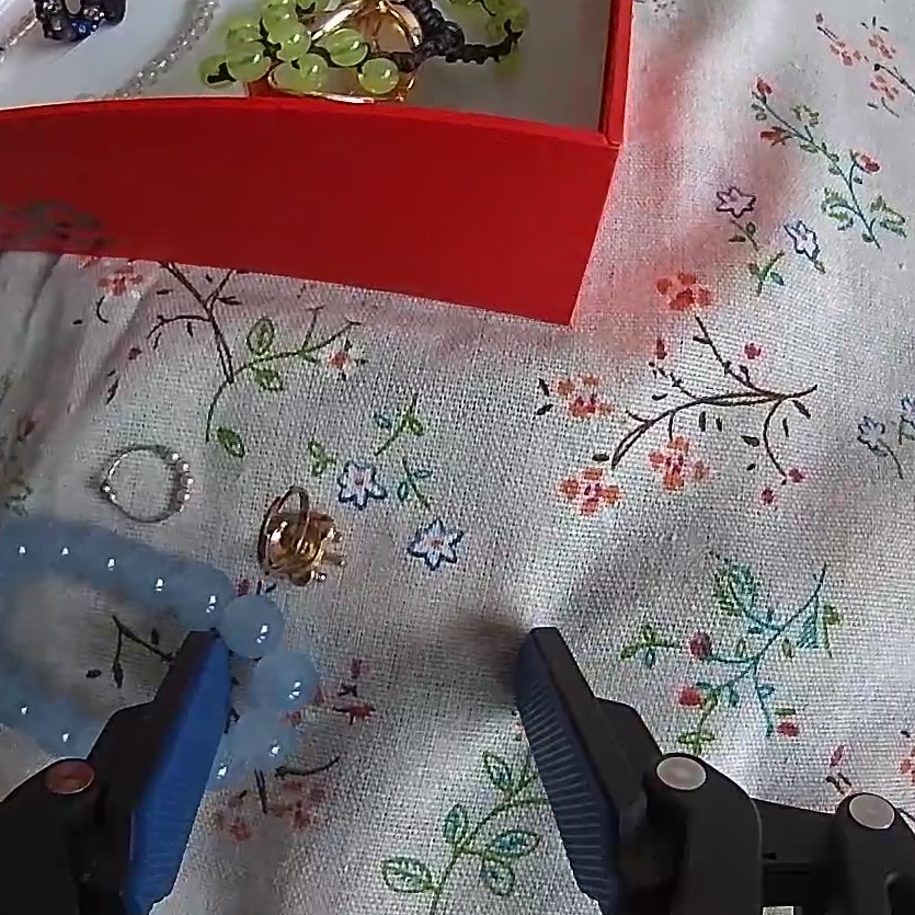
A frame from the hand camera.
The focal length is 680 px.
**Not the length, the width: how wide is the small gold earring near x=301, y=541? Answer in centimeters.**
1.6

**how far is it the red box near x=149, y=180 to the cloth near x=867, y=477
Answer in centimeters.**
15.0

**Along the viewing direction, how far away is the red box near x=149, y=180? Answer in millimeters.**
106

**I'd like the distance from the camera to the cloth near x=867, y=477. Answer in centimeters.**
11.2

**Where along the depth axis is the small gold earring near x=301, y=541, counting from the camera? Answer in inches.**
4.9

